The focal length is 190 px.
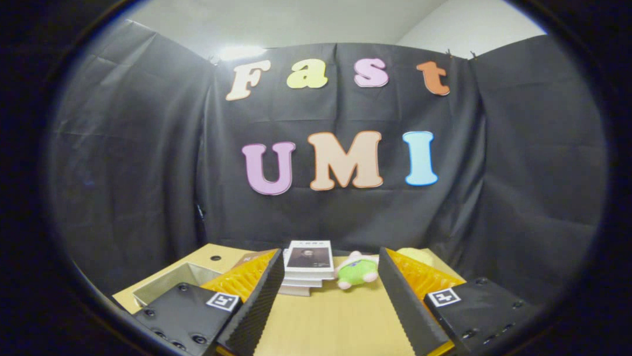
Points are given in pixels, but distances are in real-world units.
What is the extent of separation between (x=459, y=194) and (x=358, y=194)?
1.892ft

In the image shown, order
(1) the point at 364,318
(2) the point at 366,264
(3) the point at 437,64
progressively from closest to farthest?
(1) the point at 364,318, (2) the point at 366,264, (3) the point at 437,64

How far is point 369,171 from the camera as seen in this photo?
3.019 feet

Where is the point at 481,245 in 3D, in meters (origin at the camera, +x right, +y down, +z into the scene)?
(0.922, 0.442, 0.714)

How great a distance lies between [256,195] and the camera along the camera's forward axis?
102.2 cm

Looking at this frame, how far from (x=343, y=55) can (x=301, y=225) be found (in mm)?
1158

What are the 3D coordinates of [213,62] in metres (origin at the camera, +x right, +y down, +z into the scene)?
(-0.801, -0.984, 1.037)

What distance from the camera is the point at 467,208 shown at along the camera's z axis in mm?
808

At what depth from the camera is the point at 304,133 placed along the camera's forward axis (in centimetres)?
96.9

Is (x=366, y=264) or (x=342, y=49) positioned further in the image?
(x=342, y=49)

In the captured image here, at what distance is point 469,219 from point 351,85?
1.100m

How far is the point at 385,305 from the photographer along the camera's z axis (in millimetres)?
424

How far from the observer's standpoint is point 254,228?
101.8 cm

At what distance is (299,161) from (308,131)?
183 millimetres

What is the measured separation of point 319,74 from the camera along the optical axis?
37.47 inches

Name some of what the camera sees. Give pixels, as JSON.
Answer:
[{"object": "tray", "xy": [170, 282]}]

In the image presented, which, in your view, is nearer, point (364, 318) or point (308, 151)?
point (364, 318)

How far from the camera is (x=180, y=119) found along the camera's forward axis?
2.821 ft
